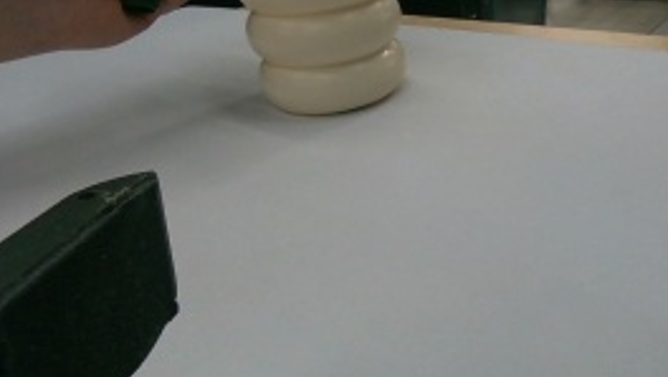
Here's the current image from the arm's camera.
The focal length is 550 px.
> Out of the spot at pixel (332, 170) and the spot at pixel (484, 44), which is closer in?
The spot at pixel (332, 170)
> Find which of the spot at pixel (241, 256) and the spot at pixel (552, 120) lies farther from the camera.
The spot at pixel (552, 120)
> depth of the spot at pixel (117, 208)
About 7.7 centimetres
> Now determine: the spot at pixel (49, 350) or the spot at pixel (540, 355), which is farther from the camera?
The spot at pixel (540, 355)
